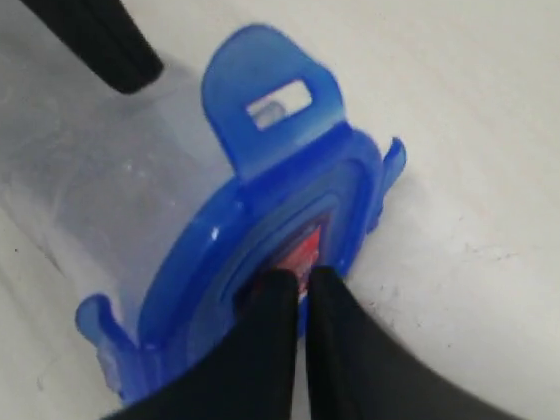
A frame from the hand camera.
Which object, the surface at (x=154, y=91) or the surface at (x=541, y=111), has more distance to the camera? the surface at (x=154, y=91)
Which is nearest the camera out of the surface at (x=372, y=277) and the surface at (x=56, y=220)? the surface at (x=372, y=277)
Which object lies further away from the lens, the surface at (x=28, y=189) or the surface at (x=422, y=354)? the surface at (x=28, y=189)
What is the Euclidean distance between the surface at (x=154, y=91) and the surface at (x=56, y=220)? roughly 7.1cm
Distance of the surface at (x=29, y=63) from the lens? roughly 24.8cm
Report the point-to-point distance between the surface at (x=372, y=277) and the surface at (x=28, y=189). roughly 15.7cm
